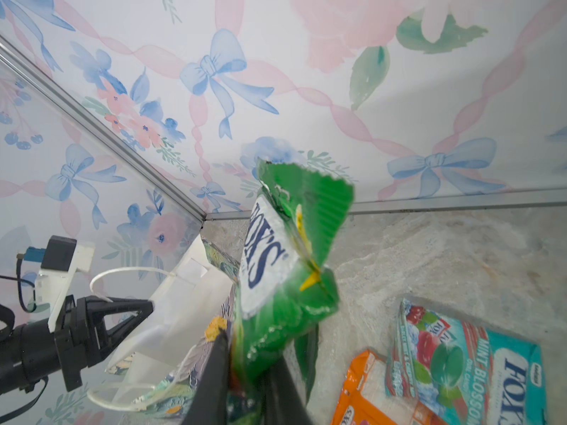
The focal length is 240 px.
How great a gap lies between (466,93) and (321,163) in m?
0.233

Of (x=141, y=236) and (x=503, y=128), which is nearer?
(x=503, y=128)

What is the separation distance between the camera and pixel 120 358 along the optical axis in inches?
11.28

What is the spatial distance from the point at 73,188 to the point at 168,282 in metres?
0.445

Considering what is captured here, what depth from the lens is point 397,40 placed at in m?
0.319

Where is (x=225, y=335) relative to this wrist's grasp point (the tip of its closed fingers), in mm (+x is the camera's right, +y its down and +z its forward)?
(-6, -9, -9)

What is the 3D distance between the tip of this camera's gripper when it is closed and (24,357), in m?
0.290

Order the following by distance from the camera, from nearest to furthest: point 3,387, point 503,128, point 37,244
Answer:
point 3,387 → point 503,128 → point 37,244

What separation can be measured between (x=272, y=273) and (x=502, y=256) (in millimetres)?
463

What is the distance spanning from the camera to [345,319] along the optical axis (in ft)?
1.463

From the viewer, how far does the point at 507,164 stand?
0.424 metres

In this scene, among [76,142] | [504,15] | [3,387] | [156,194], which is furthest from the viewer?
[156,194]

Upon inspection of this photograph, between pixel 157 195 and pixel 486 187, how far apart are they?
0.796 m

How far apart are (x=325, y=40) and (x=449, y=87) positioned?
0.175m

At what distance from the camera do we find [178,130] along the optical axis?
1.754 ft

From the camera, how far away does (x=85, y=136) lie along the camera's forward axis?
1.828 feet

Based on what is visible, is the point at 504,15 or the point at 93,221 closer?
the point at 504,15

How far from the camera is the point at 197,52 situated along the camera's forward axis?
378mm

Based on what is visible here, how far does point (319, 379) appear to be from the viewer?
1.358 ft

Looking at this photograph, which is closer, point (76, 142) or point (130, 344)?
point (130, 344)

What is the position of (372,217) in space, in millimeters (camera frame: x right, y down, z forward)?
(178, 10, 528)

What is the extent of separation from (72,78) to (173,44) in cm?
30.5

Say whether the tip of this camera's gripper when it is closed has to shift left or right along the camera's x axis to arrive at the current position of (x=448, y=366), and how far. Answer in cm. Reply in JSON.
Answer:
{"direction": "right", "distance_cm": 21.9}

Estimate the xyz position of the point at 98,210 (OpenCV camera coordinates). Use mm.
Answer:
(-497, -4, 573)

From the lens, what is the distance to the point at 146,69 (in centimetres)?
42.0

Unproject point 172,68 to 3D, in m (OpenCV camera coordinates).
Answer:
(-0.203, -0.246, 0.409)

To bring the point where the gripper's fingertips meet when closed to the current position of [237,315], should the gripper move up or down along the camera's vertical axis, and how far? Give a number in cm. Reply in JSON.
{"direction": "up", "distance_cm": 1.8}
